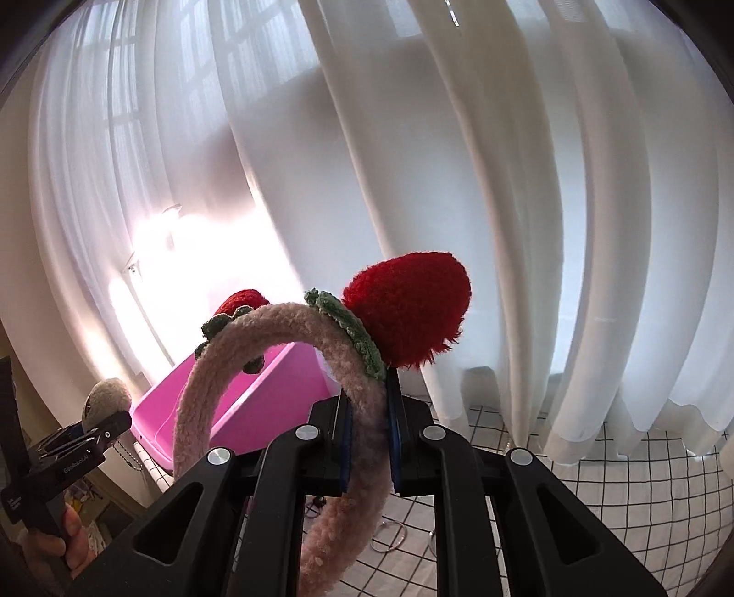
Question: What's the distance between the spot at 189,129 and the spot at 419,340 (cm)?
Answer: 56.8

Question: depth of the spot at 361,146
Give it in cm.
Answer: 23.6

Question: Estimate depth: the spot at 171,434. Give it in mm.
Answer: 405

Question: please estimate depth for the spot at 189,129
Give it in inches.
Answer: 14.5

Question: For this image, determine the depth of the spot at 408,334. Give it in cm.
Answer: 10.9

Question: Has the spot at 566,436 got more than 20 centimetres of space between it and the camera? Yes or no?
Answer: yes

